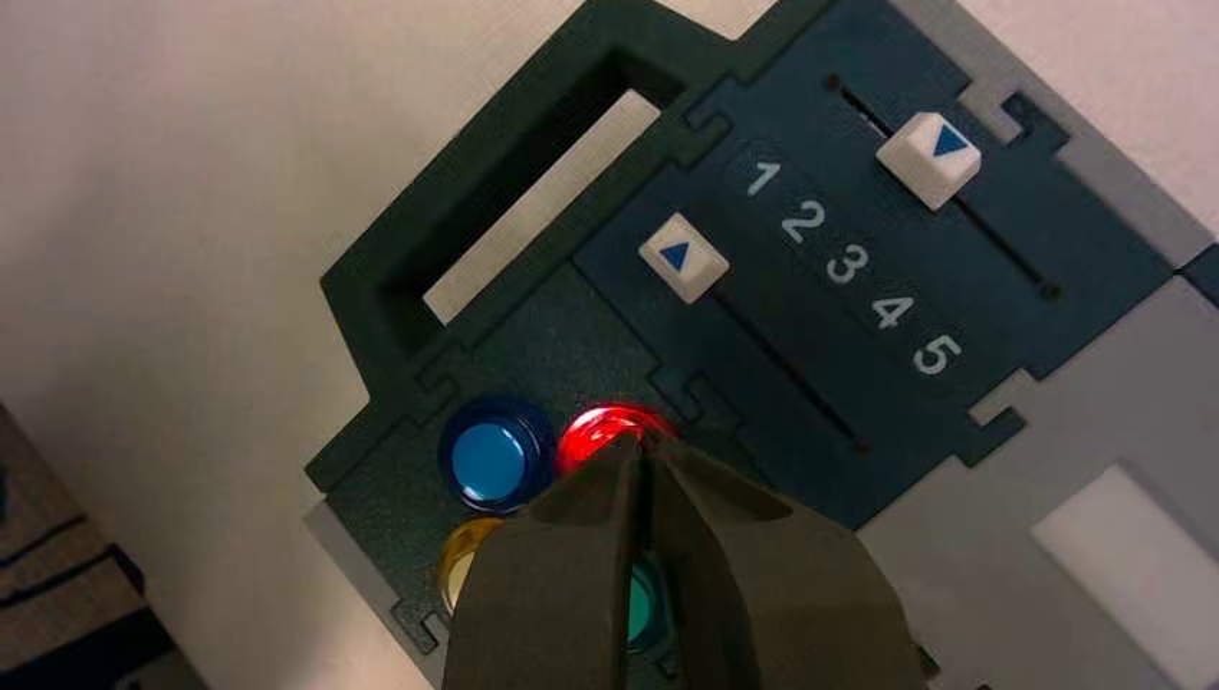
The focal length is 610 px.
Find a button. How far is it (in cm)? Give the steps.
Position in the image: (929, 154)
Endpoints: (901, 127), (961, 187)
Span in pixels = √((961 − 901)² + (187 − 127)²) = 85 px
Physical span ≈ 1.8 cm
Depth = focal length × physical span ÷ span in pixels = 610 × 1.8 ÷ 85 = 12.9 cm
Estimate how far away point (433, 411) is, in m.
0.169
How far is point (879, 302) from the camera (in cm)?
14.5
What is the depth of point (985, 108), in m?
0.141
